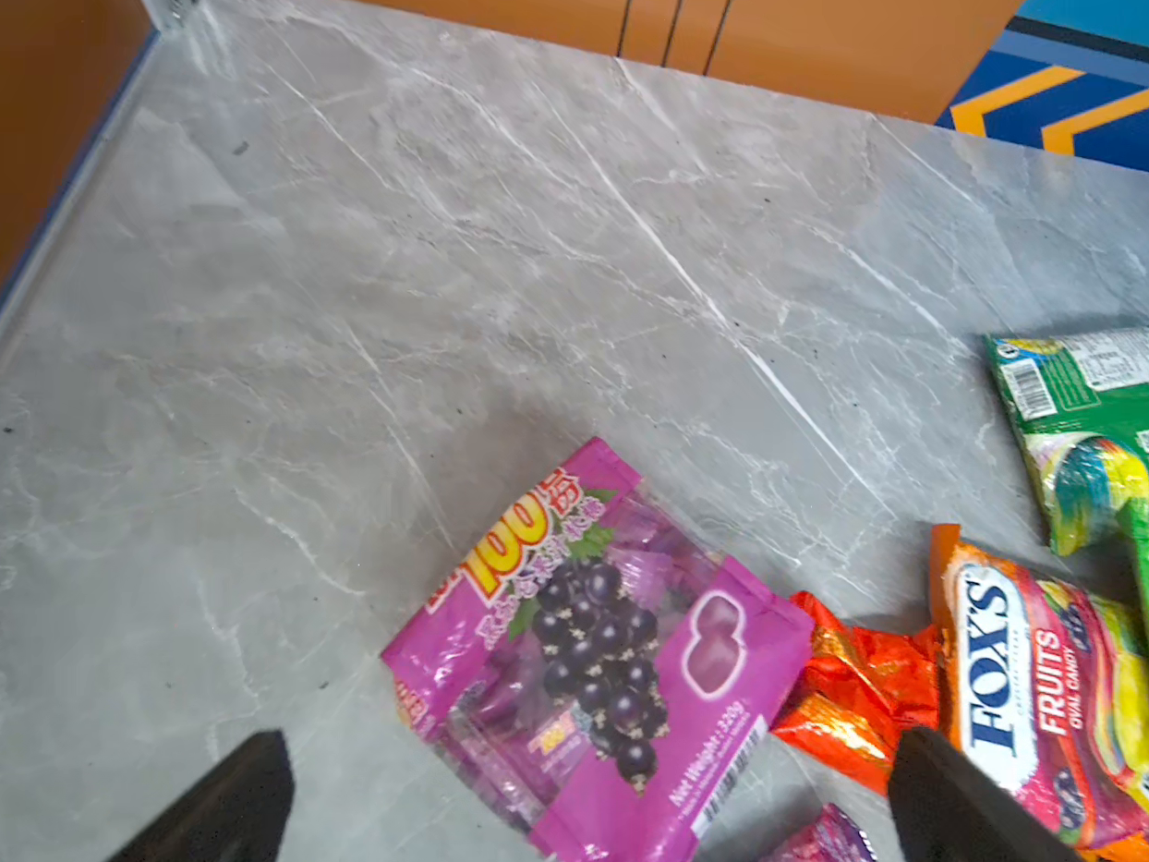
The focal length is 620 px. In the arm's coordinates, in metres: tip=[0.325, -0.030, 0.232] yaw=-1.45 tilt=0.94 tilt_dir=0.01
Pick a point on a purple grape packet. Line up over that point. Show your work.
Purple grape packet: pixel (594, 666)
Where the gripper would land: (523, 757)
Gap right in the image ~ 0.027 m
Gap up in the image ~ 0.030 m
Image right, in the arm's axes = (cos(yaw), sin(yaw)) = (cos(-1.45), sin(-1.45)) = (0.121, -0.993)
Image up, in the arm's axes = (-sin(yaw), cos(yaw)) = (0.993, 0.121)
Move = gap right * image right + gap up * image up = 0.027 * (0.121, -0.993) + 0.030 * (0.993, 0.121) = (0.033, -0.023) m
New position = tip + move = (0.325, -0.030) + (0.033, -0.023) = (0.358, -0.053) m
Length of the move = sqrt(0.033**2 + (-0.023)**2) = 0.040 m
Already lined up (within 0.02 m)? 0.040 >= 0.02, so no
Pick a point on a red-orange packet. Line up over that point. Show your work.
Red-orange packet: pixel (871, 682)
Where the gripper would land: (523, 757)
Gap right in the image ~ 0.170 m
Gap up in the image ~ 0.029 m
Image right, in the arm's axes = (cos(yaw), sin(yaw)) = (cos(-1.45), sin(-1.45)) = (0.121, -0.993)
Image up, in the arm's axes = (-sin(yaw), cos(yaw)) = (0.993, 0.121)
Move = gap right * image right + gap up * image up = 0.170 * (0.121, -0.993) + 0.029 * (0.993, 0.121) = (0.049, -0.165) m
New position = tip + move = (0.325, -0.030) + (0.049, -0.165) = (0.374, -0.195) m
Length of the move = sqrt(0.049**2 + (-0.165)**2) = 0.172 m
Already lined up (within 0.02 m)? 0.172 >= 0.02, so no
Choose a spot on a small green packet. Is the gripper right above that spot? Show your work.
Small green packet: pixel (1124, 439)
Where the gripper would land: (523, 757)
Gap right in the image ~ 0.355 m
Gap up in the image ~ 0.156 m
Image right, in the arm's axes = (cos(yaw), sin(yaw)) = (cos(-1.45), sin(-1.45)) = (0.121, -0.993)
Image up, in the arm's axes = (-sin(yaw), cos(yaw)) = (0.993, 0.121)
Move = gap right * image right + gap up * image up = 0.355 * (0.121, -0.993) + 0.156 * (0.993, 0.121) = (0.198, -0.334) m
New position = tip + move = (0.325, -0.030) + (0.198, -0.334) = (0.523, -0.364) m
Length of the move = sqrt(0.198**2 + (-0.334)**2) = 0.388 m
Lined up (within 0.02 m)? 0.388 >= 0.02, so no
